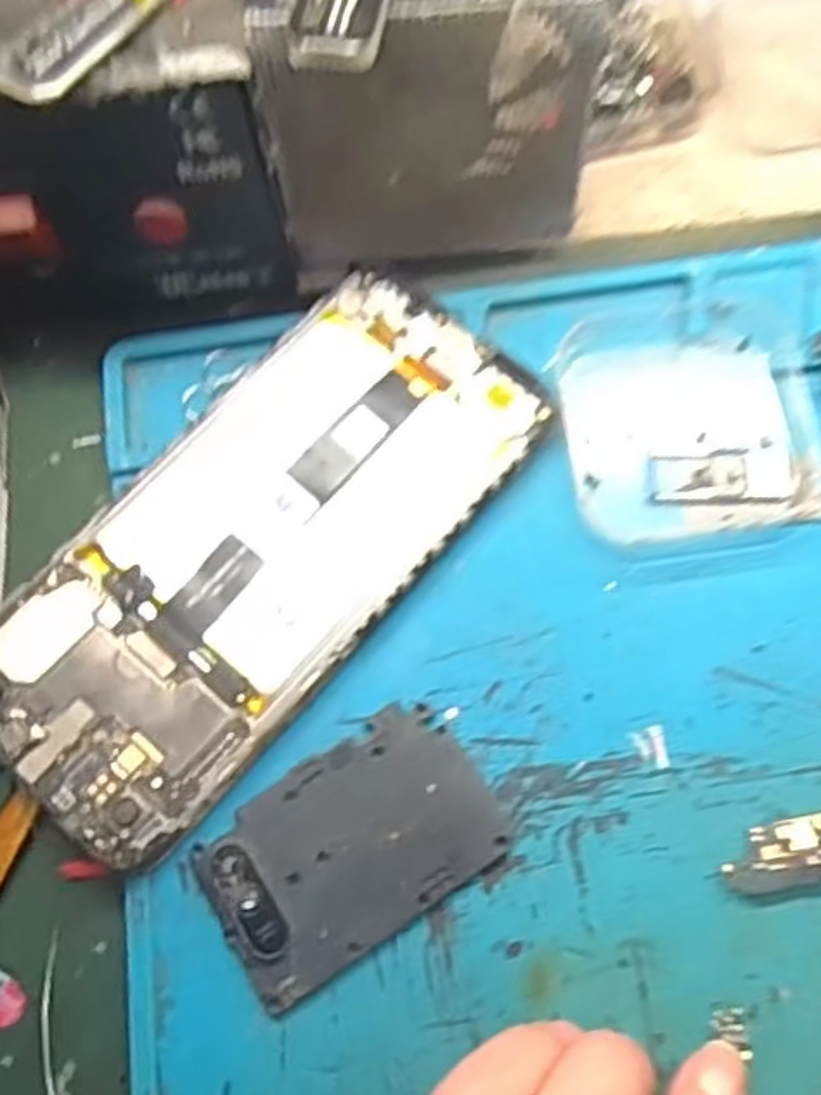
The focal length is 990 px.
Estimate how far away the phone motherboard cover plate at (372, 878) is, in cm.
23.3
